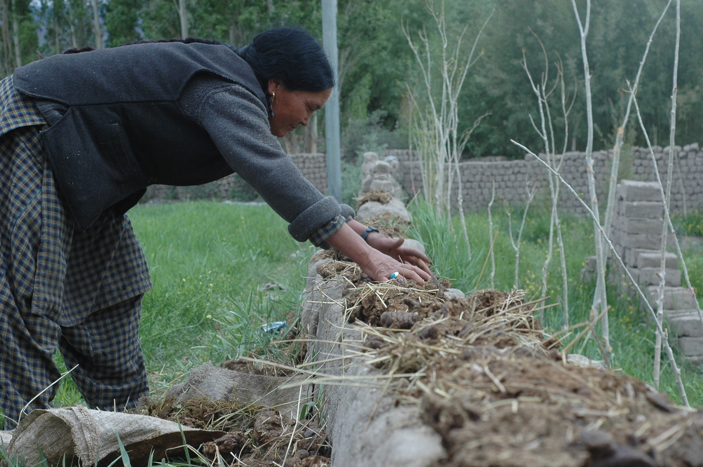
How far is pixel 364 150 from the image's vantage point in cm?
1670

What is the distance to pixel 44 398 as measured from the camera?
1.89m

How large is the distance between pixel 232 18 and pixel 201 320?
45.9ft

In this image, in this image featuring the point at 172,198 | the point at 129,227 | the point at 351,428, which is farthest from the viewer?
the point at 172,198

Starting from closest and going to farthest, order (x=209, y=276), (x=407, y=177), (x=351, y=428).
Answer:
(x=351, y=428) → (x=209, y=276) → (x=407, y=177)

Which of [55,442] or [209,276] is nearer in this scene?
[55,442]

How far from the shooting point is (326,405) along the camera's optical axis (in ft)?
5.68

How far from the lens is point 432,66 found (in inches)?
776

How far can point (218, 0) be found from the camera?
15664 millimetres

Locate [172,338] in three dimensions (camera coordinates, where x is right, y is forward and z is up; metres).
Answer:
(-1.07, 3.51, -0.63)

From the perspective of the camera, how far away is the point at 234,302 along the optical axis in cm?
343

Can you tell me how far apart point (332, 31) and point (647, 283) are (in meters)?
4.06

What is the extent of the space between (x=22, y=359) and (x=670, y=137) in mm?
2454

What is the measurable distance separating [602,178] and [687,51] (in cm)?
458

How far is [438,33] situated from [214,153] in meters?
22.9

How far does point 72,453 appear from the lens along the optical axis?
161 centimetres

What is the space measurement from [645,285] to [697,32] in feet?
38.3

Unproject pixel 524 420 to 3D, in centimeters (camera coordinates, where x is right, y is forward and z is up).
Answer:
(22, 76, -24)

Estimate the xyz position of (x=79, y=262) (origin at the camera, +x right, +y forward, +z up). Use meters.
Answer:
(-1.01, 2.19, -0.11)

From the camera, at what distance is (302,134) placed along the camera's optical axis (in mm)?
18812

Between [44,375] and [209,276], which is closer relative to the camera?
[44,375]

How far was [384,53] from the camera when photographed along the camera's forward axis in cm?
1806

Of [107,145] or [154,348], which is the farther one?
[154,348]
